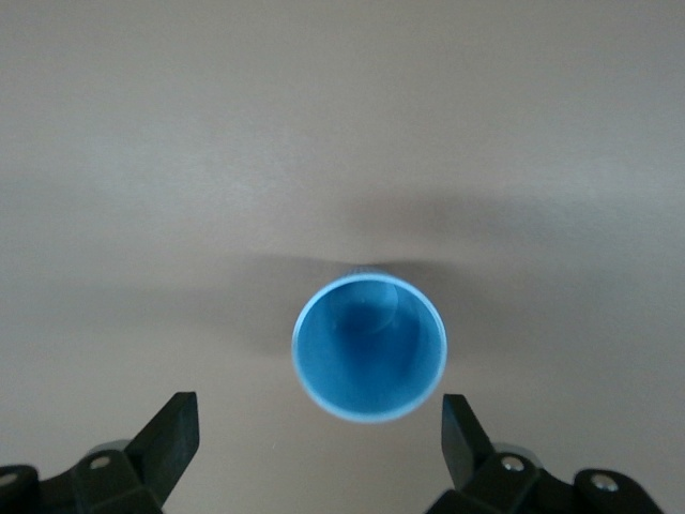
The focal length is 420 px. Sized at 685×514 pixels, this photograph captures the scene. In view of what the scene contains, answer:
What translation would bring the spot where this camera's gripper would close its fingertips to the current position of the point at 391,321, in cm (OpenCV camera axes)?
(4.5, -1.6, 15.6)

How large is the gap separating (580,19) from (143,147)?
0.33m

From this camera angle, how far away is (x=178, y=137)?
1.013 feet

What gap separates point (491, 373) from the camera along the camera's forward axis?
333 mm

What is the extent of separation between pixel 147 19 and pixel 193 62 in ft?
0.14

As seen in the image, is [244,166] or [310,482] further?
[310,482]

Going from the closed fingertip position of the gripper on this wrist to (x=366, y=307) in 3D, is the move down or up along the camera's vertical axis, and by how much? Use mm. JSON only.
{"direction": "up", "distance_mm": 27}

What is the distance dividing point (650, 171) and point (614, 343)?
0.14 m

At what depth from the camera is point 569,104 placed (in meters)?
0.30

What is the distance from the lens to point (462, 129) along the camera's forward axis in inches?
12.04

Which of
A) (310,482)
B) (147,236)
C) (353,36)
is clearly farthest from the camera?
(310,482)

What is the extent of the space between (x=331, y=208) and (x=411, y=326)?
106 millimetres

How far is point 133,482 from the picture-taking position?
0.10 metres

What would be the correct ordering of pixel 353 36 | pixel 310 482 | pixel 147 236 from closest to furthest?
pixel 353 36 → pixel 147 236 → pixel 310 482

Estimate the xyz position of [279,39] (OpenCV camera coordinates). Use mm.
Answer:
(-48, -161, 298)

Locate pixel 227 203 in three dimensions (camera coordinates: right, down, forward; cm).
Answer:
(-9.0, -4.4, 31.6)

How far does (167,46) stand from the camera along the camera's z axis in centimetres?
30.0

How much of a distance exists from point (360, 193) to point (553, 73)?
0.17 metres

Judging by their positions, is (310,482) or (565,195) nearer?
(565,195)

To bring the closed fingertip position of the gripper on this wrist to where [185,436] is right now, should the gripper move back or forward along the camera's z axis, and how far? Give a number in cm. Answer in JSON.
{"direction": "back", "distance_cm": 2.3}

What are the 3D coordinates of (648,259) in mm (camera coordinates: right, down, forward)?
(234, -2, 319)

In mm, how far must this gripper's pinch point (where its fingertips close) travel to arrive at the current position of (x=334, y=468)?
214

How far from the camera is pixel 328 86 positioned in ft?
0.99

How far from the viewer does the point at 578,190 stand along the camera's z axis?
1.022 feet

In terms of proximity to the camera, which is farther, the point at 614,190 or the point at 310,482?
the point at 310,482

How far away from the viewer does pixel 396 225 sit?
31.7 cm

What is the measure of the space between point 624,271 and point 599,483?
0.28 meters
